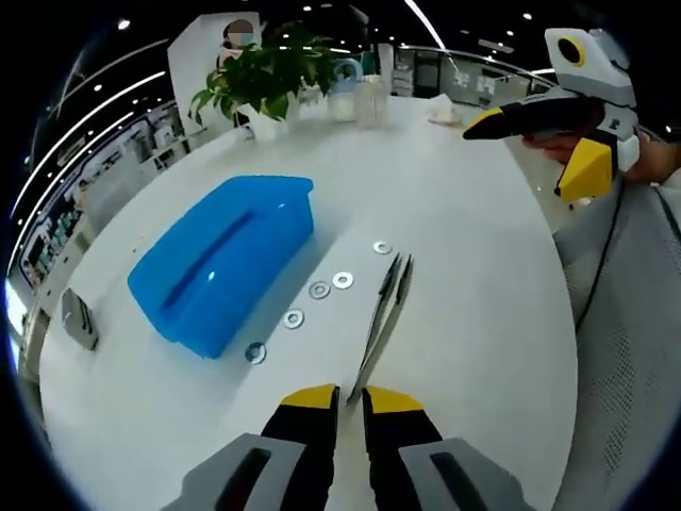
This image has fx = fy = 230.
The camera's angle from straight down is 45 deg.
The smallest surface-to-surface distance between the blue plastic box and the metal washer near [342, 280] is 4cm.
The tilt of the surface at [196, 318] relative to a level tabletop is 87 deg.
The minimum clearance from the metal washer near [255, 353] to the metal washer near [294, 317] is 2cm.
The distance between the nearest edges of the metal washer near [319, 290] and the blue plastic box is 3cm.
